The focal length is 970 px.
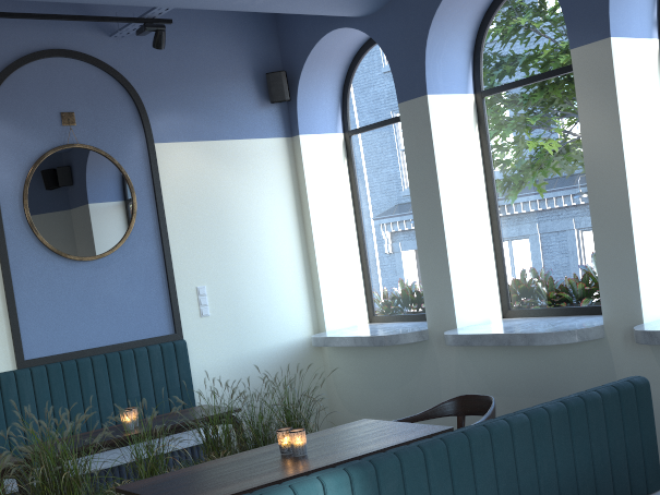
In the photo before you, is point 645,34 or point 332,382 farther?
point 332,382

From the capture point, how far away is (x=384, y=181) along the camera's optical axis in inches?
322

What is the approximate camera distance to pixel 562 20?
257 inches

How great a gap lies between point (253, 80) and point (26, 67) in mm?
1896

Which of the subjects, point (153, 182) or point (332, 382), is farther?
point (332, 382)

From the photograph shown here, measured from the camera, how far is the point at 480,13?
277 inches

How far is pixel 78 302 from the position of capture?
279 inches

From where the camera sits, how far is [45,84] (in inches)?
279

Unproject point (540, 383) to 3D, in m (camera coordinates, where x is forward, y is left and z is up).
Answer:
(6.34, -1.40, -0.90)

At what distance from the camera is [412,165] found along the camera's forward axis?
713cm

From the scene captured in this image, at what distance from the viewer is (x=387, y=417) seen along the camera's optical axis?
302 inches

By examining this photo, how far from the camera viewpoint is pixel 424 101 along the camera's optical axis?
697 cm

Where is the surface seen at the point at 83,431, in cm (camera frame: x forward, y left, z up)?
(693, 177, -132)

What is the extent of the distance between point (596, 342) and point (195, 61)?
3904mm

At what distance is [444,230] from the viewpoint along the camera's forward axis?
693 cm

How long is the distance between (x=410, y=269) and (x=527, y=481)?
447cm

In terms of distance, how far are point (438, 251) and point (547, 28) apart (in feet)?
5.58

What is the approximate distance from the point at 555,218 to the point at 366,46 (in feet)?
7.89

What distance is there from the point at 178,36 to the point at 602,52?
3.50 m

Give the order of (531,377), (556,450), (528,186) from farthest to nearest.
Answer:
(528,186)
(531,377)
(556,450)

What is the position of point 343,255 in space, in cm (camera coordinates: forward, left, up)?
(840, -11, -7)

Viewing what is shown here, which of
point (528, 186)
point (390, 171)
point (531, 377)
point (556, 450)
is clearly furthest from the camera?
point (390, 171)
